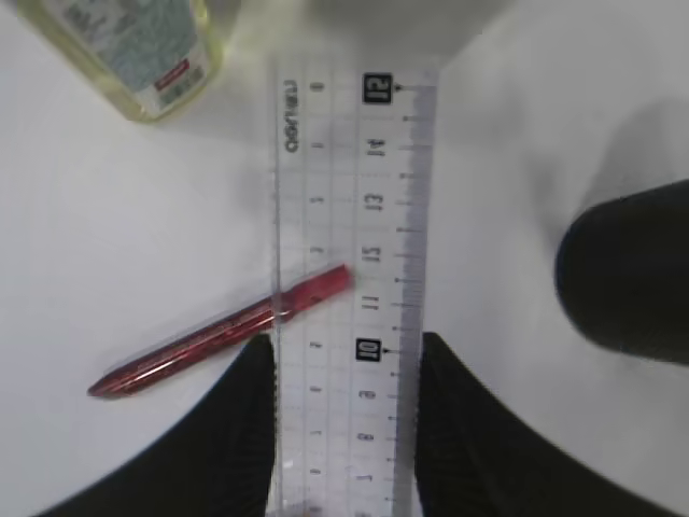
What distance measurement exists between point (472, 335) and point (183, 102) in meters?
0.188

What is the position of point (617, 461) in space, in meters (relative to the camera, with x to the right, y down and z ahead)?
(0.139, 0.115, 0.273)

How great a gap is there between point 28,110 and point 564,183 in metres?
0.275

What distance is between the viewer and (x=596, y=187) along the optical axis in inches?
11.07

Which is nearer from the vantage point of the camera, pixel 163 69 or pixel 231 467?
pixel 231 467

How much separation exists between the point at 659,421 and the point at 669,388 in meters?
0.018

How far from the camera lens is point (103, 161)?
265 millimetres

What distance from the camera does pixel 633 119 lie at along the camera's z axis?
0.285 meters

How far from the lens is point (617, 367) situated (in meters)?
0.277

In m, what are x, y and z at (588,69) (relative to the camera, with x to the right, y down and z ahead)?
(0.129, -0.090, 0.284)

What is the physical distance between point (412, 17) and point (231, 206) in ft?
0.449

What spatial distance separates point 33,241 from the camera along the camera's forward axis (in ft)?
0.853

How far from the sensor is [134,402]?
0.257 meters

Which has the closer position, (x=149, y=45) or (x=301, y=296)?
(x=301, y=296)

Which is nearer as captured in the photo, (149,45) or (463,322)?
(149,45)

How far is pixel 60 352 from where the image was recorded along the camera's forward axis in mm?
257

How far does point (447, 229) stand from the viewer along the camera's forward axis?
0.901 ft
